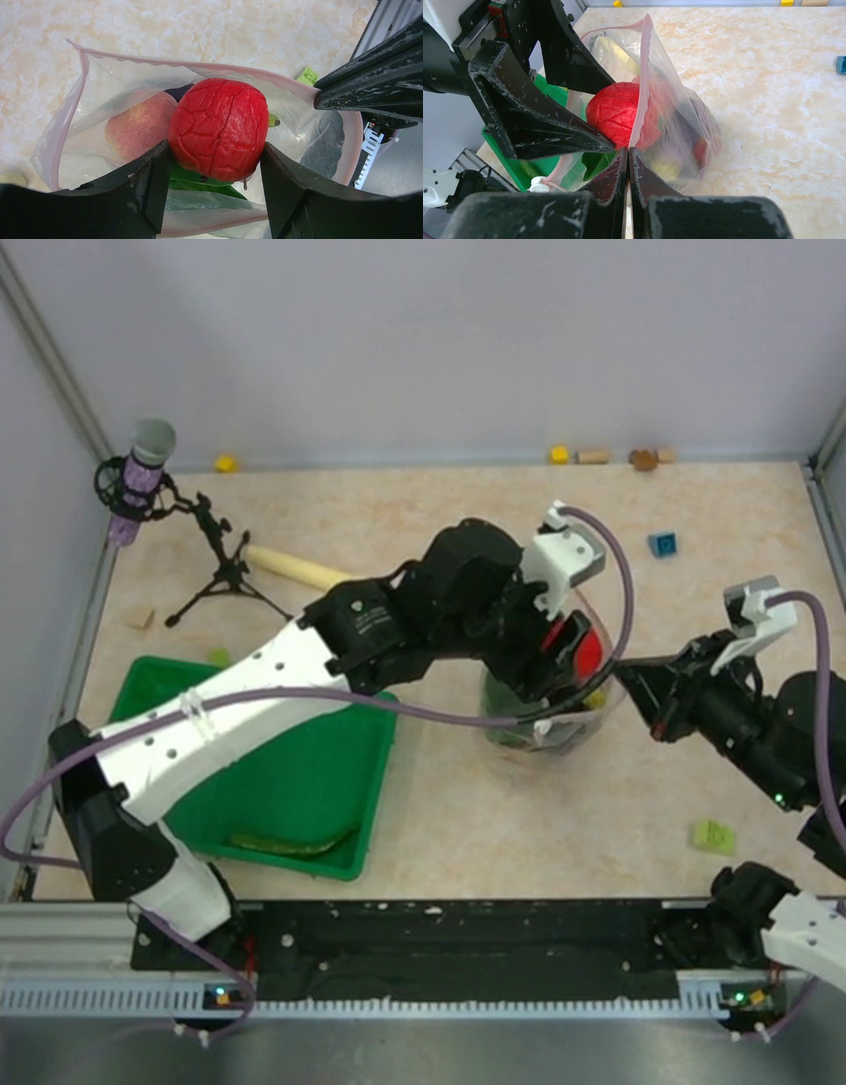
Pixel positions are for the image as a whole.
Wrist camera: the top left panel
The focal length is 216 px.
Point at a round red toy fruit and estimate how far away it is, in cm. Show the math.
Position in the image: (218, 129)
Edges: (203, 175), (235, 80)
Span in the image = √((235 - 203)² + (175 - 80)²) = 100 px
True span ≈ 5.8 cm
Depth = focal length · true span / span in the image = 216 · 5.8 / 100 = 12.5 cm
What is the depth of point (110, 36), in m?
0.42
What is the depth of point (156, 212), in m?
0.11
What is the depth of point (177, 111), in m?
0.13
